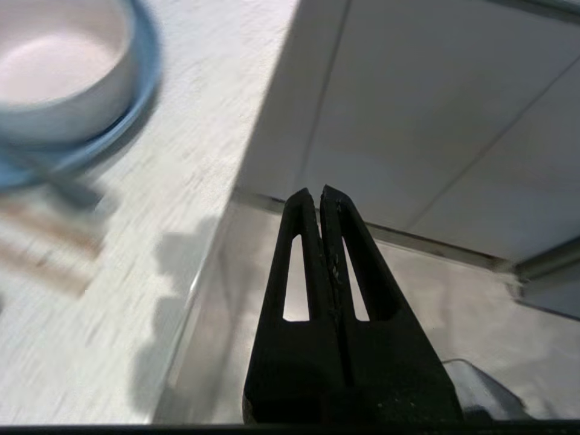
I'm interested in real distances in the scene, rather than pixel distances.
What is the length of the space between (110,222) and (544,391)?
1.21 m

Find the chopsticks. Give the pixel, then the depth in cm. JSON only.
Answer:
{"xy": [6, 251], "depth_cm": 22.2}

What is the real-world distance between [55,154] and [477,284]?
45.82 inches

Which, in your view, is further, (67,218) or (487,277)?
(487,277)

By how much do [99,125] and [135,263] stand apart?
0.09 meters

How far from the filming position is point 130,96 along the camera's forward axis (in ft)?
0.82

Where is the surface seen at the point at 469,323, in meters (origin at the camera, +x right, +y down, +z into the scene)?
(0.502, 0.298, 1.107)

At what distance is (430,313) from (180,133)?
103.0 cm

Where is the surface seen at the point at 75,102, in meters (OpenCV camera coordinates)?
(-0.121, -0.065, 0.216)

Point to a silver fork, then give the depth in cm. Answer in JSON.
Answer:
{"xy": [66, 190], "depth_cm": 22.5}

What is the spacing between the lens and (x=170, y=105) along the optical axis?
0.27 meters

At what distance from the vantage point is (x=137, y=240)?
0.758 feet

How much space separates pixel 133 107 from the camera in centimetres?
24.9

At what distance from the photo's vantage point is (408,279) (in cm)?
115.4

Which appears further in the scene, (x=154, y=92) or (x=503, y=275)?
(x=503, y=275)

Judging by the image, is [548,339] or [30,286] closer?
[30,286]

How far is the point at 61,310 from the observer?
212 mm

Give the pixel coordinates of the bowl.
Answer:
(37, 66)

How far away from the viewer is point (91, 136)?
0.24 metres

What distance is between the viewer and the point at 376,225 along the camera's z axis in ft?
3.92
